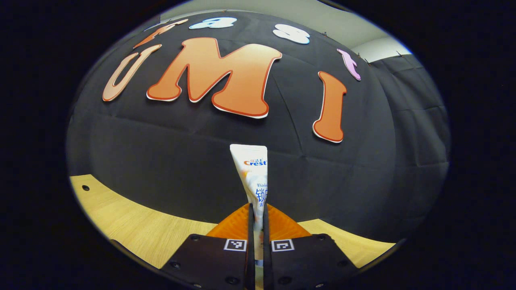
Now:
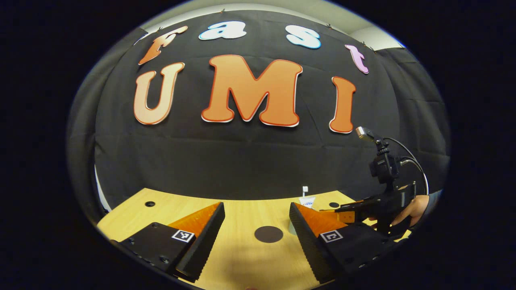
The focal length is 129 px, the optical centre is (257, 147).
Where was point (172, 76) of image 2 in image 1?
[145, 55]
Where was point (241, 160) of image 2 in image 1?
[174, 159]
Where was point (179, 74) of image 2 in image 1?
[152, 53]
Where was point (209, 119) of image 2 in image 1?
[152, 96]
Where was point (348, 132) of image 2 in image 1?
[337, 142]
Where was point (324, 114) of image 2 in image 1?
[307, 111]
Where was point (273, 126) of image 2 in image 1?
[229, 113]
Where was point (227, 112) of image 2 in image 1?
[174, 89]
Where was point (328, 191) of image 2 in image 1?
[306, 220]
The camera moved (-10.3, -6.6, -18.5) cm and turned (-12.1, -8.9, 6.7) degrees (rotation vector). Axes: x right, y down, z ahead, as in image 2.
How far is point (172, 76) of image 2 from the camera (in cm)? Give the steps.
In image 1: (145, 55)
Lens distortion: too large to triangulate
Estimated depth ≈ 38.3 cm
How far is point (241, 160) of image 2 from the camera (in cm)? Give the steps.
In image 1: (174, 159)
Lens distortion: too large to triangulate
Estimated depth ≈ 50.3 cm
